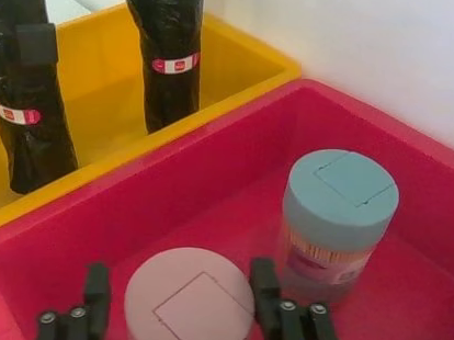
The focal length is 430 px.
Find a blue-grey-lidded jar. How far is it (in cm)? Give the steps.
Position in the image: (340, 202)
Endpoints: (283, 214), (381, 239)
Size in pixels = √((381 − 283)² + (239 − 214)²) = 101 px
Real size ≈ 4.4 cm
Depth = focal length × real size ÷ size in pixels = 430 × 4.4 ÷ 101 = 18.7 cm
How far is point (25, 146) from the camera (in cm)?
27.3
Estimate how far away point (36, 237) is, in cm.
21.1
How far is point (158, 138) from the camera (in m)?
0.25
